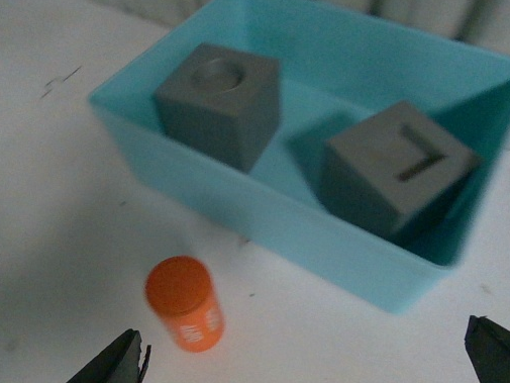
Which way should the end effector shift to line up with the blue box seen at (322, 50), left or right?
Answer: right
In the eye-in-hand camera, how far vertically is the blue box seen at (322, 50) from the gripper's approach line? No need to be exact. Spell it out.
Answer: three centimetres up
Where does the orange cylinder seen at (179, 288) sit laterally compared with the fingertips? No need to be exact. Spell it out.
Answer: six centimetres to the left
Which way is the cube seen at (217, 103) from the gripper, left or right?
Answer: left
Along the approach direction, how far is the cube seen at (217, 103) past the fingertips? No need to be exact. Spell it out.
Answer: thirty centimetres
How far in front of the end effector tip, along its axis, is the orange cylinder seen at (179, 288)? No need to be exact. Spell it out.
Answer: fourteen centimetres
